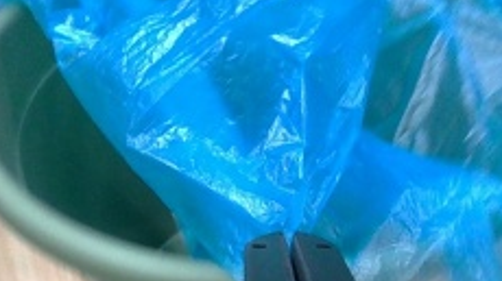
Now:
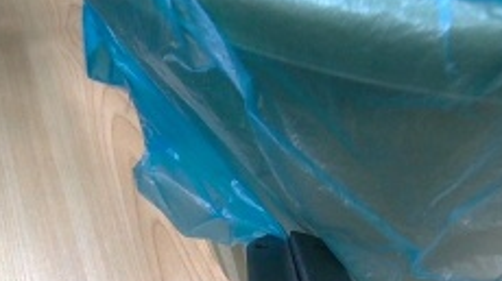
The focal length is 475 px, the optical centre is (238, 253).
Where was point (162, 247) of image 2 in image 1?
out of view
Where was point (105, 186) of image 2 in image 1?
out of view
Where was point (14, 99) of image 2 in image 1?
out of view
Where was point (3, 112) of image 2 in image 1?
out of view
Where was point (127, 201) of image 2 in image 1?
out of view
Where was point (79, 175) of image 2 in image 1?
out of view
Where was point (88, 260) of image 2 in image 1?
out of view
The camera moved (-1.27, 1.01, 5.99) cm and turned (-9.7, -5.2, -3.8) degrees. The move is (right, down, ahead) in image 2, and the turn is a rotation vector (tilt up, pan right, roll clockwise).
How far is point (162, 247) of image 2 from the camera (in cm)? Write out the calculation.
Match in image 1: out of view, so can't triangulate
Estimated depth ~ 27.0 cm
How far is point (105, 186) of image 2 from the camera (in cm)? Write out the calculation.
Match in image 1: out of view, so can't triangulate
Estimated depth ~ 29.0 cm
